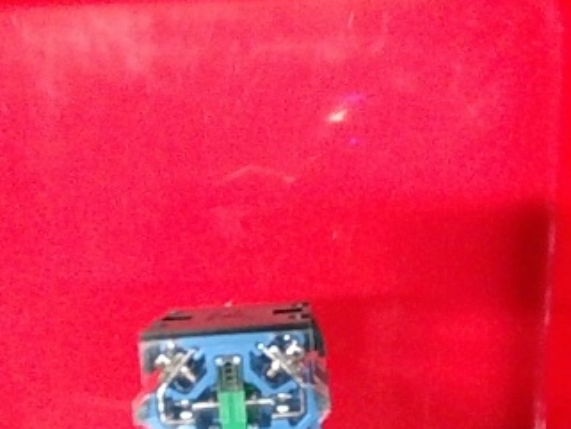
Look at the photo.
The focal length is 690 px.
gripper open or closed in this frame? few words Can't tell, no jaws visible
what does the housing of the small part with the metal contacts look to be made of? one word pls Plastic
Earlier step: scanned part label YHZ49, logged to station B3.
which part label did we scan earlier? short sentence The scanned part label was YHZ49.
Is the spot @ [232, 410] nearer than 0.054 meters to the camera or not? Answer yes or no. No.
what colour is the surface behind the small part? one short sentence The surface is red.
